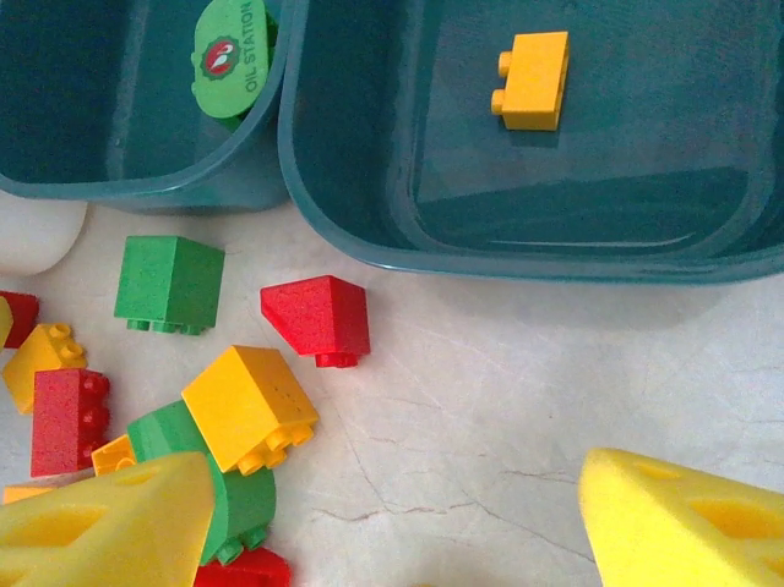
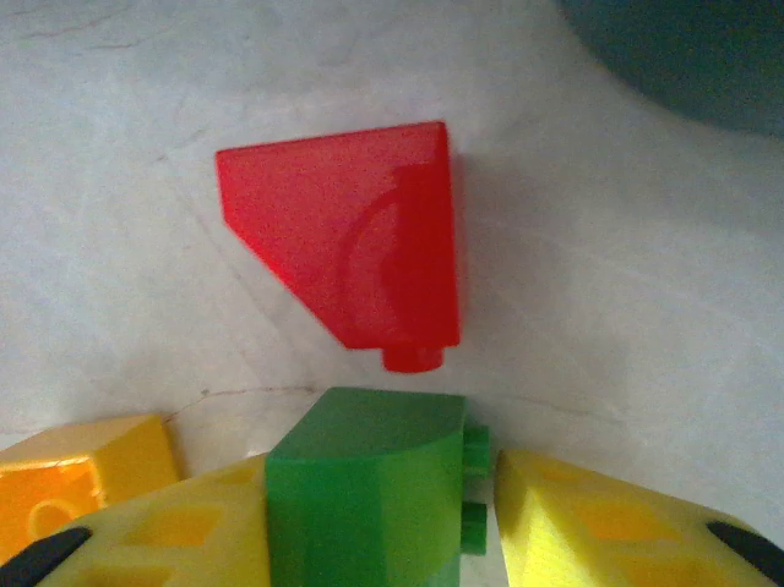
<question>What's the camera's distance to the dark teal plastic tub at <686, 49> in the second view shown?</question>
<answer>approximately 78 mm</answer>
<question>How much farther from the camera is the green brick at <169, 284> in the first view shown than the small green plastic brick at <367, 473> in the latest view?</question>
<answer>138 mm</answer>
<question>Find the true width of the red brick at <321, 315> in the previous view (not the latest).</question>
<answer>approximately 39 mm</answer>
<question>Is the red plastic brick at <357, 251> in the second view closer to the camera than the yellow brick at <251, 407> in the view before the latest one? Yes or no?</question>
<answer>yes</answer>
